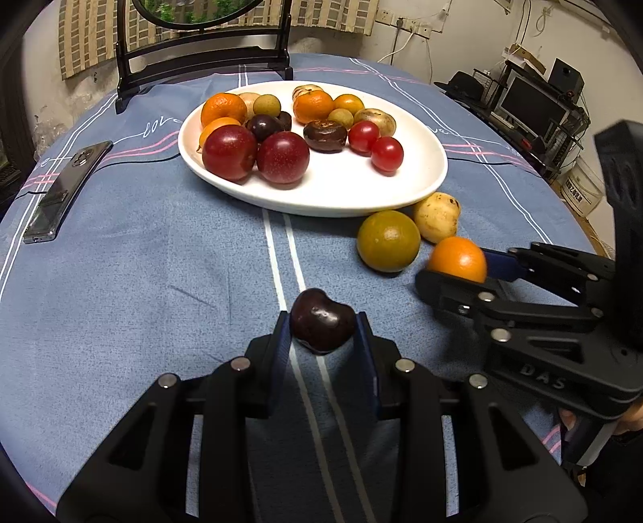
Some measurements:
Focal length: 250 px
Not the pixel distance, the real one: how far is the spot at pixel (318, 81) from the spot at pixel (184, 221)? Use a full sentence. The segment joining the spot at pixel (318, 81) and the spot at pixel (184, 221) has a length of 39.4 cm.
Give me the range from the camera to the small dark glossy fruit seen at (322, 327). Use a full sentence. Measured from the camera, the small dark glossy fruit seen at (322, 327) is 10.7 cm away.
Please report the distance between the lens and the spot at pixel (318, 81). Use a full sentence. The distance between the lens and the spot at pixel (318, 81) is 38.4 cm.
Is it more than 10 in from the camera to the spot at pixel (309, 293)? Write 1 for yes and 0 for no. 0
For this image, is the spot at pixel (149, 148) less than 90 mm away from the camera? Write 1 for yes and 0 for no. 0
